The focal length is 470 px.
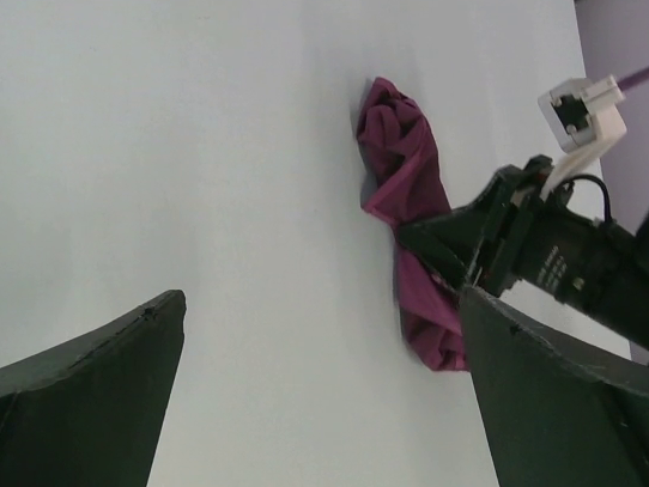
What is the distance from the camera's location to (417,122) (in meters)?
0.373

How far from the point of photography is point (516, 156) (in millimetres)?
543

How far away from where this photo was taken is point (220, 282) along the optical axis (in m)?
0.297

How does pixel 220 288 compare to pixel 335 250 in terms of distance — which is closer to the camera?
pixel 220 288

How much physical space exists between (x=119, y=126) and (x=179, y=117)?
0.124 feet

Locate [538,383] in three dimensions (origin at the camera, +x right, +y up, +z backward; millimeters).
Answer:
(44, -29, -95)

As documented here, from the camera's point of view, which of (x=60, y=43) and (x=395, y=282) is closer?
(x=60, y=43)

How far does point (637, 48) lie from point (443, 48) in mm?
463

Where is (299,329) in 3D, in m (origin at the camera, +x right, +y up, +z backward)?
(-0.017, -0.060, -0.329)

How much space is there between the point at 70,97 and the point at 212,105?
8.5 centimetres

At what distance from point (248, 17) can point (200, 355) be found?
0.237 m

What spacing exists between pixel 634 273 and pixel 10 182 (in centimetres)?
35.0

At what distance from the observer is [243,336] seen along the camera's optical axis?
0.991 feet

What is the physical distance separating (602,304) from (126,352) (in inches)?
11.43

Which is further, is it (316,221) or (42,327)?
(316,221)

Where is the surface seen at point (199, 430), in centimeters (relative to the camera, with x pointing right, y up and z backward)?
(-7.4, -11.0, -27.7)

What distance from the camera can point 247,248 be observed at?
312 millimetres

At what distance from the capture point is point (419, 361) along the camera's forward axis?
39.8 centimetres

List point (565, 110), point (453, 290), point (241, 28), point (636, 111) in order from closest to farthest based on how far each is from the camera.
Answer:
point (565, 110), point (241, 28), point (453, 290), point (636, 111)

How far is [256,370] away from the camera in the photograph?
305 millimetres

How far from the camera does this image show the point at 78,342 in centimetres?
10.0

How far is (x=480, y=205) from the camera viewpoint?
333mm

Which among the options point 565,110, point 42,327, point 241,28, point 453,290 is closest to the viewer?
point 42,327
